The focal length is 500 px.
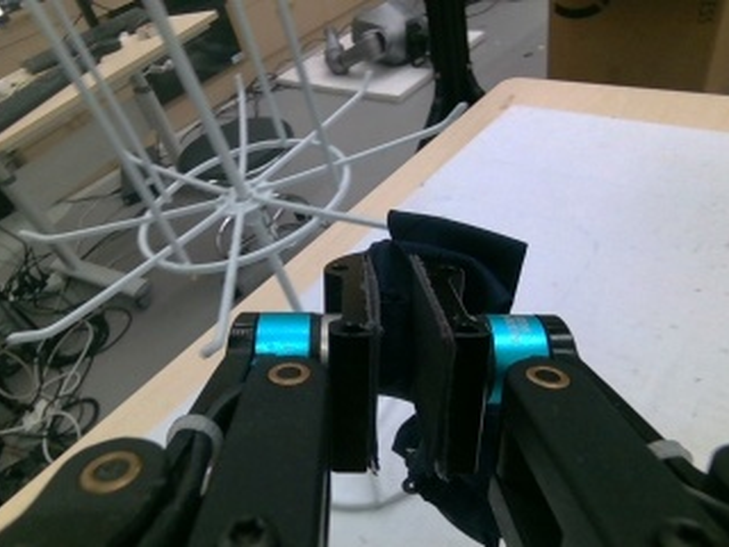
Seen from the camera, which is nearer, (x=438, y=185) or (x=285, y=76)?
(x=438, y=185)

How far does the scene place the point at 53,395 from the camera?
1.341 metres

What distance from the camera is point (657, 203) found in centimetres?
45.9

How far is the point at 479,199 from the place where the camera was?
1.706 ft

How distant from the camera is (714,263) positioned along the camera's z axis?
0.397 m

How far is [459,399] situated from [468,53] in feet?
5.116

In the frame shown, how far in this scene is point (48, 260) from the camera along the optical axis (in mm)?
1829

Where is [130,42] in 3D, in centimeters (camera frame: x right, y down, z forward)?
(-71.0, -70.2, 146.0)

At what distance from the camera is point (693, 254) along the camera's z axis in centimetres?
40.8

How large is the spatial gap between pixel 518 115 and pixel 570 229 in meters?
0.231

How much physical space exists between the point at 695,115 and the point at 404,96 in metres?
1.794

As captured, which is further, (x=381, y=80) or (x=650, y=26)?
(x=381, y=80)

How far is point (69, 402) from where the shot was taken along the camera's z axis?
51.76 inches

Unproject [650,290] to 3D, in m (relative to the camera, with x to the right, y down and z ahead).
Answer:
(0.221, 0.013, 0.392)

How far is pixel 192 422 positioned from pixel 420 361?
0.046 meters

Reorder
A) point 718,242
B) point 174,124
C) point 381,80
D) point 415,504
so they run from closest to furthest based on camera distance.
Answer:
point 415,504 < point 718,242 < point 381,80 < point 174,124

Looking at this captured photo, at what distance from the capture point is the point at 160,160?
7.445 feet

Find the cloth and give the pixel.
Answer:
(452, 258)
